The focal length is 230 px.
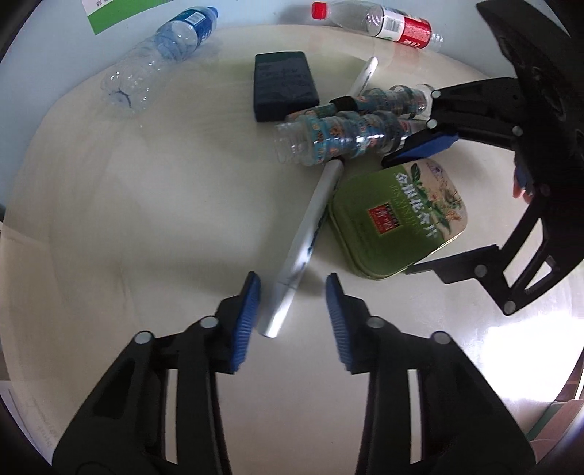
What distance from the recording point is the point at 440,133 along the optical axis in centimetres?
10.7

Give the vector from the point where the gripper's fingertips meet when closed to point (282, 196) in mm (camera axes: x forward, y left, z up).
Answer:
(8, 6, 55)

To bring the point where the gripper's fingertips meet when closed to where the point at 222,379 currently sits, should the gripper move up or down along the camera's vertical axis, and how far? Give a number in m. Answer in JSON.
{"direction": "down", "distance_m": 0.052}

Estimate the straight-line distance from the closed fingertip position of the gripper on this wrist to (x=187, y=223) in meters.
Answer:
0.076

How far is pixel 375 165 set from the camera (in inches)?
5.92

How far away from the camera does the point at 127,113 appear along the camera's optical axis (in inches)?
6.57

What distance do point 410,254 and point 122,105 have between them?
1.010 ft

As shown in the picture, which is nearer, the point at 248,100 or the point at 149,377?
the point at 149,377

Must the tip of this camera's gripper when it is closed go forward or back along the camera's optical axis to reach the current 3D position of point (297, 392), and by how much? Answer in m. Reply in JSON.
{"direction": "back", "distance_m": 0.028}

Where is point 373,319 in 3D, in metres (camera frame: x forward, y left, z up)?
(0.075, -0.030, -0.034)

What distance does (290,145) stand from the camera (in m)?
0.123

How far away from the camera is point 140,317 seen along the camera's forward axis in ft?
0.364

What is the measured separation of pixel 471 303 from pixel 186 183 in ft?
0.730

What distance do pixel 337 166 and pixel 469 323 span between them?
0.491 feet

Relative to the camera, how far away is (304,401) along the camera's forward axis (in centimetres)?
10.1

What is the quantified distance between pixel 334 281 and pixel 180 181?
120 mm

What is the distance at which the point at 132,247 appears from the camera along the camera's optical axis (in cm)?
12.5

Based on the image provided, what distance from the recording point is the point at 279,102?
5.54 inches

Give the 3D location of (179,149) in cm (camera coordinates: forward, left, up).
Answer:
(14.9, 8.7, 6.0)

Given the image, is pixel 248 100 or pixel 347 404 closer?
pixel 347 404

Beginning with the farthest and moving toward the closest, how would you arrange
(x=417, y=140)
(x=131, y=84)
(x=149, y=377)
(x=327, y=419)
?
(x=131, y=84) → (x=417, y=140) → (x=327, y=419) → (x=149, y=377)

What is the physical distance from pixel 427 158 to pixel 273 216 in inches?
4.41

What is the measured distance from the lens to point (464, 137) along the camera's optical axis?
0.097 metres

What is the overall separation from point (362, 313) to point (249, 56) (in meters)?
0.263

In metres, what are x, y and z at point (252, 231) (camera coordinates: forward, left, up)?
(0.131, 0.024, -0.001)

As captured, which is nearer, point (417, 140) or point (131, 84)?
point (417, 140)

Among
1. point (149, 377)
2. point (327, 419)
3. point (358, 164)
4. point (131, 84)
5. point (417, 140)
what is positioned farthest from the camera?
point (131, 84)
